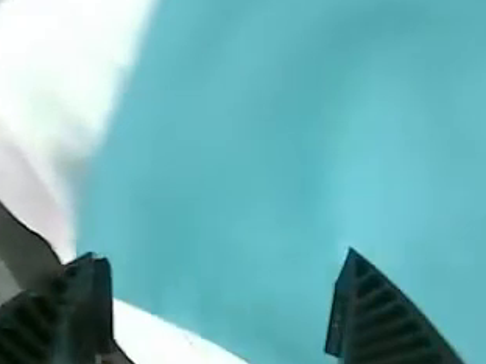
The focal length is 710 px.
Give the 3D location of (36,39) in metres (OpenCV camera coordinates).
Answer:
(-0.057, -0.040, 0.191)

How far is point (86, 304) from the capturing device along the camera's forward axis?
11.8cm

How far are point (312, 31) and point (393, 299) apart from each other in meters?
0.119

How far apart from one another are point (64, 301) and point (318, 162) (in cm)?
13.2

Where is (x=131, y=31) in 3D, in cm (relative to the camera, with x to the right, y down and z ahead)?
(-3.2, -4.4, 20.3)

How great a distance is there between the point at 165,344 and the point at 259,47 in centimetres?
10.3

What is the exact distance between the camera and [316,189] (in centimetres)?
23.6

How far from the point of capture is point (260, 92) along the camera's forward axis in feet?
0.724

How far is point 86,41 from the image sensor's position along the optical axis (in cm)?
19.8

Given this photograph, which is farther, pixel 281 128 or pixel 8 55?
pixel 281 128

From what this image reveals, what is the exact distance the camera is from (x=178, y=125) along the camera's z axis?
21.4cm

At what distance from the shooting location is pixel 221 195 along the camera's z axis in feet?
0.737

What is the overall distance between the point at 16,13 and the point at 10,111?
27 millimetres

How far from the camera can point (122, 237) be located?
216 millimetres

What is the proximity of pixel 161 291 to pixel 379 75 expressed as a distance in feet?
0.324

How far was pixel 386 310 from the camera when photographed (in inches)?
4.65

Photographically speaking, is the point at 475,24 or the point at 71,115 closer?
the point at 71,115

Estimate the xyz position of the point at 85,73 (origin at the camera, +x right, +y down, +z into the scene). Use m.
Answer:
(-0.045, -0.031, 0.199)

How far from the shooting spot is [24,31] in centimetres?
18.9

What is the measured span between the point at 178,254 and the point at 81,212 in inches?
1.36

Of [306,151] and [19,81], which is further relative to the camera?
[306,151]
